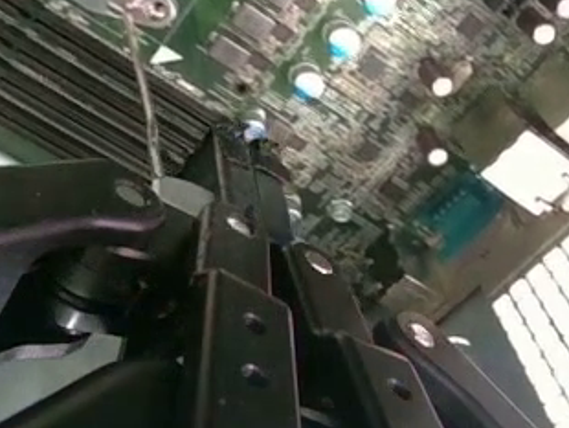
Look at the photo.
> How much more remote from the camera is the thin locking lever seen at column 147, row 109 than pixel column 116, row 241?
around 10.0 centimeters
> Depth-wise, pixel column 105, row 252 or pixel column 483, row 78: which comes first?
pixel column 105, row 252
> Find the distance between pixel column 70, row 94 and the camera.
around 20.2 centimeters
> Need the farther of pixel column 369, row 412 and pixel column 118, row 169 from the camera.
pixel column 118, row 169
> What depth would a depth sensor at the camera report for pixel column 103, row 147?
around 21.3 centimeters
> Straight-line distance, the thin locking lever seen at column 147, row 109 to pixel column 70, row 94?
around 2.3 centimeters
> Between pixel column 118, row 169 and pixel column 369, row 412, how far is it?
around 5.2 centimeters
